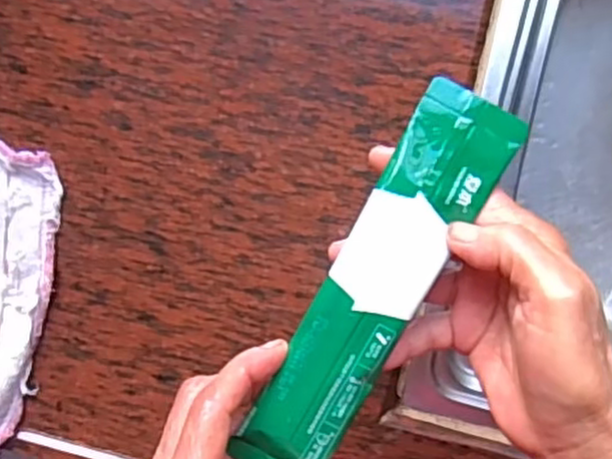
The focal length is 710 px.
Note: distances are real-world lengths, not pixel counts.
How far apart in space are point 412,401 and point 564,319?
0.158 m

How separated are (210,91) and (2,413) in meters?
0.213

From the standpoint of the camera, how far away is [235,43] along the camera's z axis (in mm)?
384

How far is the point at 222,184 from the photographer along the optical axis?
388 mm

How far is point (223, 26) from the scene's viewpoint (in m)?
0.384

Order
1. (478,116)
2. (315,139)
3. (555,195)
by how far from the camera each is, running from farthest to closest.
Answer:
(555,195) > (315,139) > (478,116)

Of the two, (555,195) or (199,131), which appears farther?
(555,195)

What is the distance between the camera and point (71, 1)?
1.280ft

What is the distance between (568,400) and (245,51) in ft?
0.786

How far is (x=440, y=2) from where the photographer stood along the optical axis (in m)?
0.373

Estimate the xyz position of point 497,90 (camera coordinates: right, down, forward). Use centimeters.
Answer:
(10.3, -7.5, 38.1)

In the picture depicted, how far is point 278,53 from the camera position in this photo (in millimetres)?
382

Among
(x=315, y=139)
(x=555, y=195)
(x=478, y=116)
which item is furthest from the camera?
(x=555, y=195)

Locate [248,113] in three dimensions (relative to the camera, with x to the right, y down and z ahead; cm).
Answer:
(-3.1, -6.3, 38.5)

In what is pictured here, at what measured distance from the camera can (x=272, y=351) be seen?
11.35 inches

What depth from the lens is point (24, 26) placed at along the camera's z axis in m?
0.392

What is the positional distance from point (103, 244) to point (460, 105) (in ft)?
0.704

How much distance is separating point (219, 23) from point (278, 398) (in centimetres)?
20.6

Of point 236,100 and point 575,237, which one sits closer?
point 236,100

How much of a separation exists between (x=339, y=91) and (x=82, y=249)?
0.167m

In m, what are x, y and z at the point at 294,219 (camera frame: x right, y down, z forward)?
(-0.006, -0.005, 0.385)

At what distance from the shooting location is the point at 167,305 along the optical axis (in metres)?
0.393

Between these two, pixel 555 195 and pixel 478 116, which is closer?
pixel 478 116
